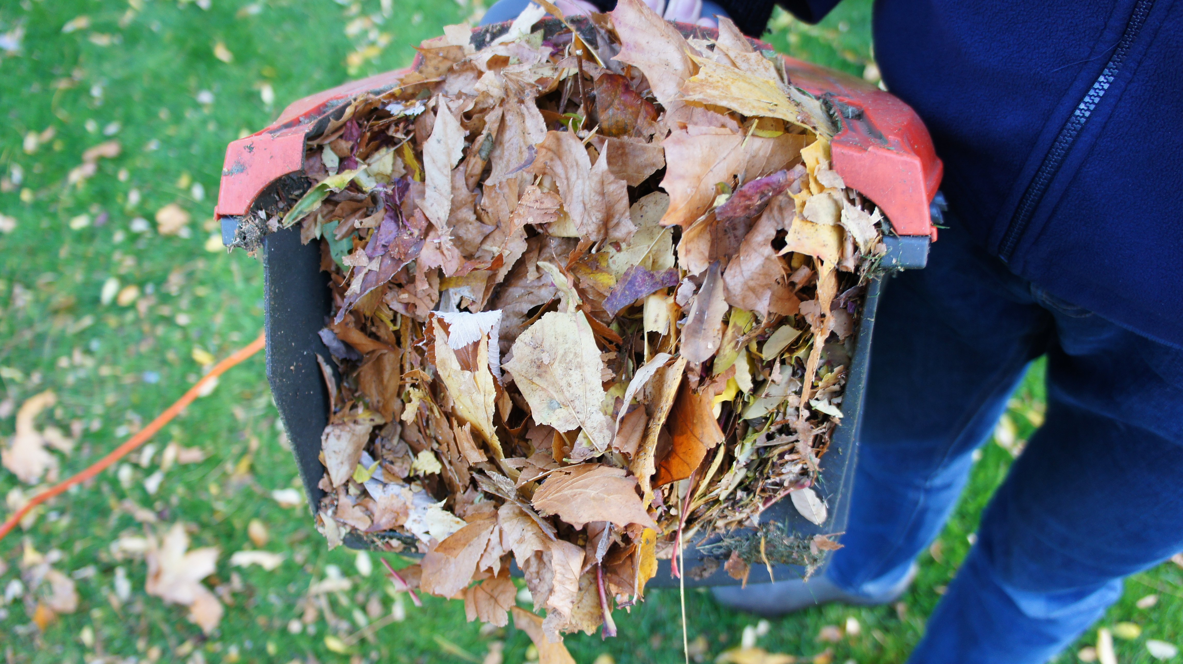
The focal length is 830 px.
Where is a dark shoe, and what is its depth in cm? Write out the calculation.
Position in the image: (799, 595)
Endpoints: (716, 600), (914, 579)
Apparent size = sqrt((914 - 716)**2 + (600 - 579)**2) = 199 px
Physical size ~ 21.2 cm
Distance = focal length * physical size / apparent size = 830 * 21.2 / 199 = 88.4 cm
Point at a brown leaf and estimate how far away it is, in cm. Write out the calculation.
Position in the image: (717, 166)
Endpoints: (661, 187), (802, 135)
Apparent size = sqrt((802 - 661)**2 + (187 - 135)**2) = 150 px
Physical size ~ 7.6 cm
Distance = focal length * physical size / apparent size = 830 * 7.6 / 150 = 42.1 cm
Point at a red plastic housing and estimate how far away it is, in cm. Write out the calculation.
Position in the image: (854, 149)
Endpoints: (233, 143), (931, 143)
Apparent size = 931 - 233 = 698 px
Physical size ~ 37.2 cm
Distance = focal length * physical size / apparent size = 830 * 37.2 / 698 = 44.2 cm
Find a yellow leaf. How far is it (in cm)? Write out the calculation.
Position in the image: (740, 92)
Endpoints: (691, 77), (803, 111)
Apparent size = sqrt((803 - 691)**2 + (111 - 77)**2) = 117 px
Physical size ~ 6.0 cm
Distance = focal length * physical size / apparent size = 830 * 6.0 / 117 = 42.6 cm
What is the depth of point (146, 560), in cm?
92.0
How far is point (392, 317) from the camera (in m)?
0.52
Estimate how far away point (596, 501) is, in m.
0.45
